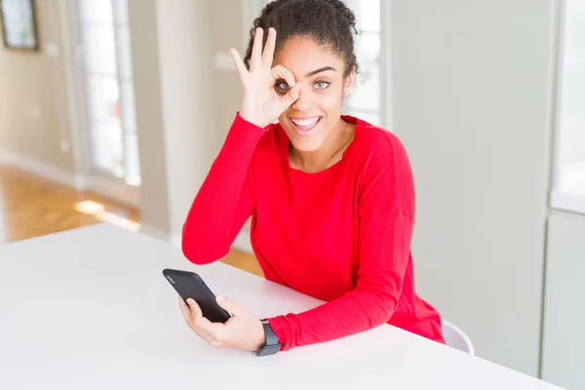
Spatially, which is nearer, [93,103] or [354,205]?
[354,205]

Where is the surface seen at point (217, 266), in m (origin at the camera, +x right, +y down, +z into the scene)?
(-0.18, 0.17, 1.69)

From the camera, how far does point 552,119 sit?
2326 millimetres

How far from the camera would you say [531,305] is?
2475 millimetres

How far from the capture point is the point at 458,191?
265 cm

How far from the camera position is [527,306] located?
2.49 m

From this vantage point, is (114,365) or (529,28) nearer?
(114,365)

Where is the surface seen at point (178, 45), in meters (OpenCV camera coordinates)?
(-0.64, -0.85, 4.00)

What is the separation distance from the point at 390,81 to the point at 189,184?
1726mm

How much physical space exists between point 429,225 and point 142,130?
2.10m

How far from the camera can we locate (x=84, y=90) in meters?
5.37

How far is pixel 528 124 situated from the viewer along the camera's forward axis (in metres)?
2.39

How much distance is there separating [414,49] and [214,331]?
5.89ft

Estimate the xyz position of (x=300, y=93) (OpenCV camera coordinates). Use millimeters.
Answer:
(18, -216, 1502)

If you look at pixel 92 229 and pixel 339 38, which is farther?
pixel 92 229

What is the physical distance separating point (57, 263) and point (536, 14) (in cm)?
166

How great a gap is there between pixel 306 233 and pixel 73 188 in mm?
4446

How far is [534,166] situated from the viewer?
239 cm

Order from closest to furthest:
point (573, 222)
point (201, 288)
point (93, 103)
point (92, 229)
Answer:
point (201, 288) < point (92, 229) < point (573, 222) < point (93, 103)

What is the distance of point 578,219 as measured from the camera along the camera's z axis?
7.61ft

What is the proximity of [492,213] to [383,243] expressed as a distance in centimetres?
127

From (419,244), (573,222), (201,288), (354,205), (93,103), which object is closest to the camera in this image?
(201,288)

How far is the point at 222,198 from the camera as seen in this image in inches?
59.2
